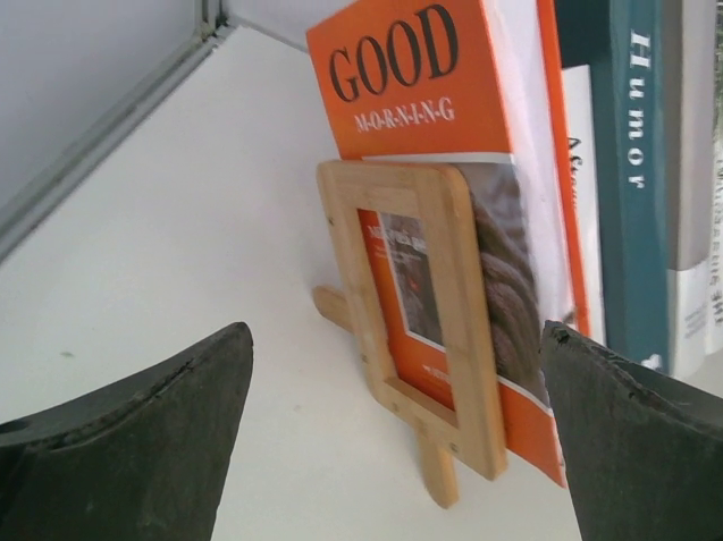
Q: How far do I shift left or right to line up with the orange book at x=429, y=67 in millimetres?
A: 16 mm right.
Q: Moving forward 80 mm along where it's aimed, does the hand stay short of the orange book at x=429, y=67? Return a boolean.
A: True
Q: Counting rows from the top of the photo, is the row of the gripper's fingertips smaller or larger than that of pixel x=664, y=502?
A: Smaller.
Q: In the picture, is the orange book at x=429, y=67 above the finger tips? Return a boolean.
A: True.
